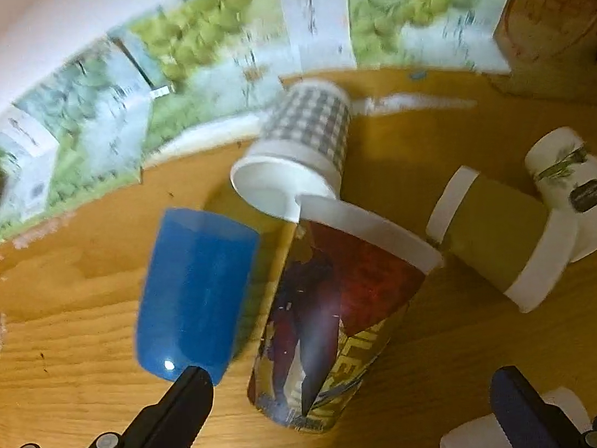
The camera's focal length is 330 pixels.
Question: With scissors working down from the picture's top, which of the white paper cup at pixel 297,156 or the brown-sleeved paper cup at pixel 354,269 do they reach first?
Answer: The white paper cup.

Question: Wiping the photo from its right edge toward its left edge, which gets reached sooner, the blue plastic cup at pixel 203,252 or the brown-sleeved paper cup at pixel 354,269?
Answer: The brown-sleeved paper cup.

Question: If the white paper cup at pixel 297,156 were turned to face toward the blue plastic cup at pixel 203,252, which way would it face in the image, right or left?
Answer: Left.

